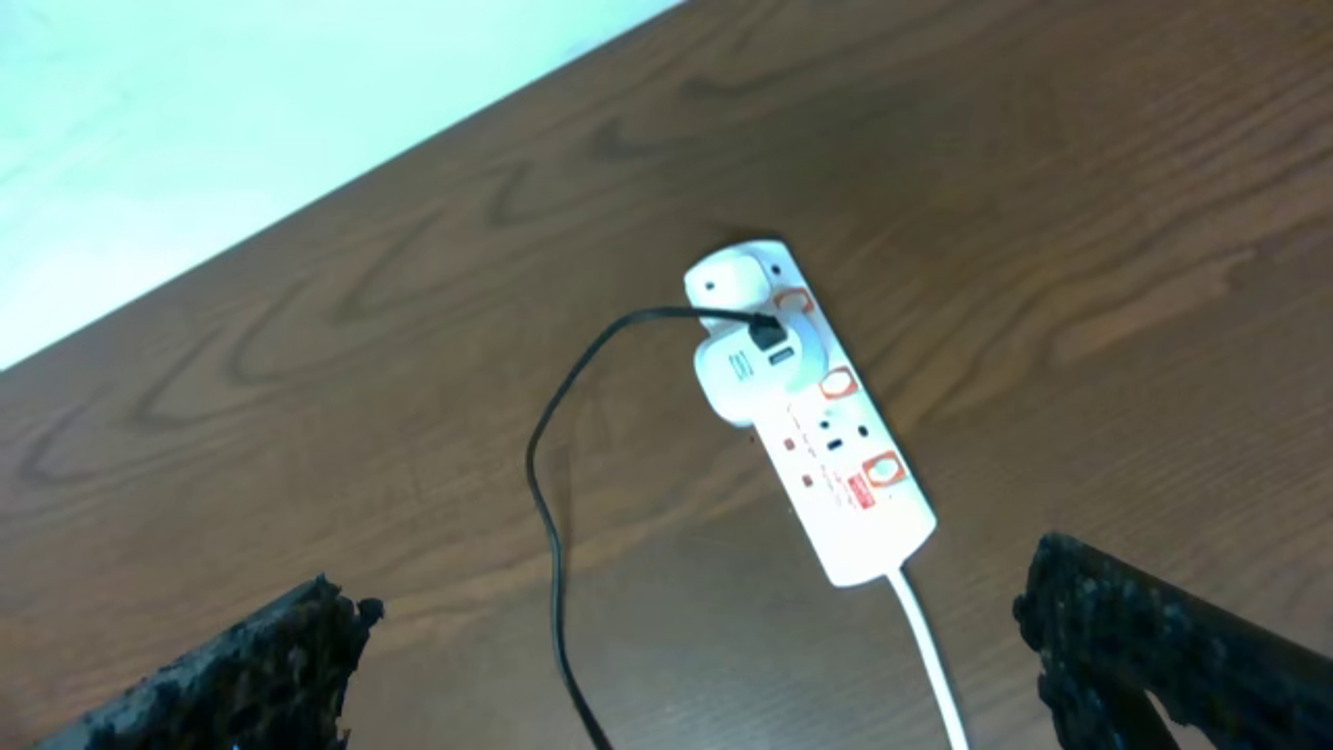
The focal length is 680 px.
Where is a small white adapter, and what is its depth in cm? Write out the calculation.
Pixel: (740, 376)
Opposite edges: (710, 255), (957, 702)
Span in pixels = √((957 − 710)² + (702 − 255)²) = 511 px
Physical span ≈ 28.5 cm
Distance = focal length × physical span ÷ span in pixels = 680 × 28.5 ÷ 511 = 37.9 cm
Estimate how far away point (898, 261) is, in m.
0.42
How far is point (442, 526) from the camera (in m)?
0.45
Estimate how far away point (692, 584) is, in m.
0.40
